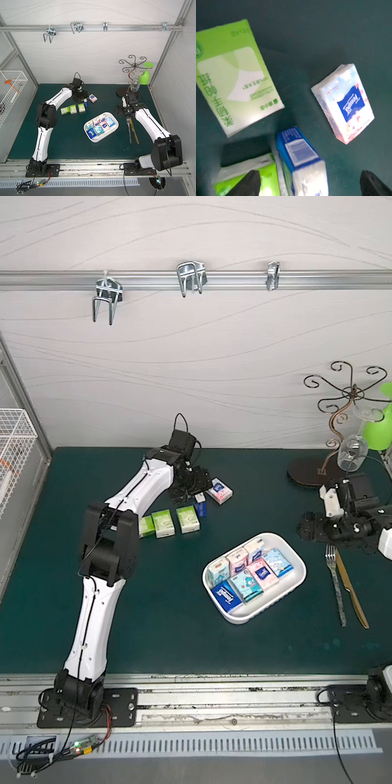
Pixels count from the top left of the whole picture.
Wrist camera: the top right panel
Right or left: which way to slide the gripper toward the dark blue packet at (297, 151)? left
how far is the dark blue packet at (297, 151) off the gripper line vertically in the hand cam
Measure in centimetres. up by 1.4
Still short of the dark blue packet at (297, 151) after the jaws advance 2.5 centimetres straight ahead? No
